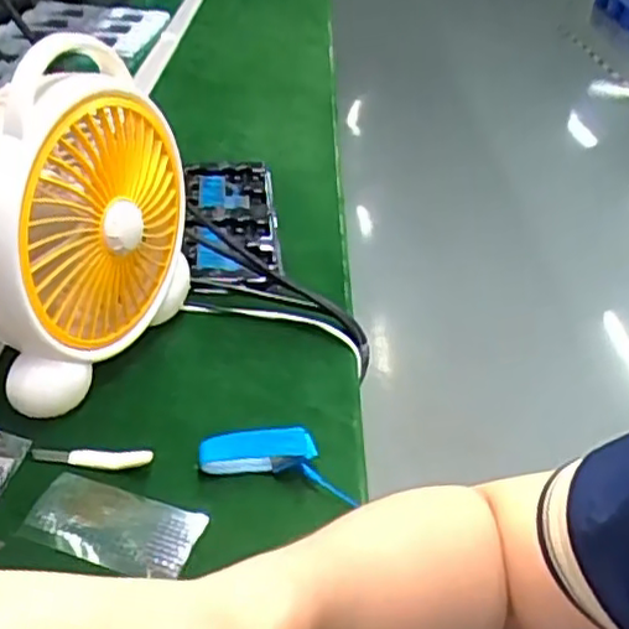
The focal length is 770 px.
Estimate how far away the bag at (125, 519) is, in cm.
50.3
